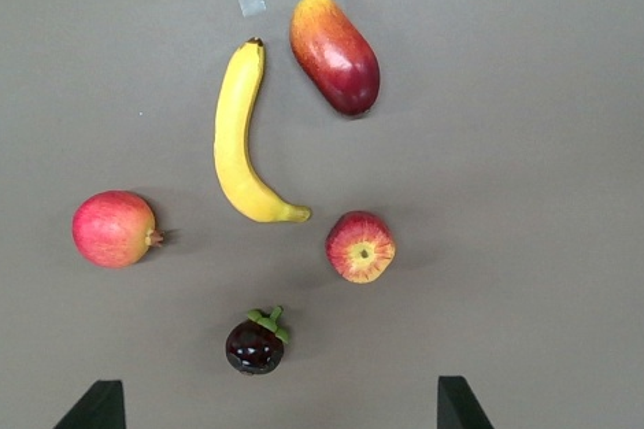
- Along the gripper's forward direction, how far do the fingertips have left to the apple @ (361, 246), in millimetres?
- Roughly 350 mm.
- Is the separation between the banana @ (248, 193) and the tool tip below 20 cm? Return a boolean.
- False
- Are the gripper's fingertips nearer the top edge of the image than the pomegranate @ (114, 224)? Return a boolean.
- False.
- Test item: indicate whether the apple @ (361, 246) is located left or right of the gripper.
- Easy: right.
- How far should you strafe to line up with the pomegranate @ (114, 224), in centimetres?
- That's 18.5 cm to the left.
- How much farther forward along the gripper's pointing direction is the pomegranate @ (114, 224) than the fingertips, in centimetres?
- I'd say 34.2 cm.
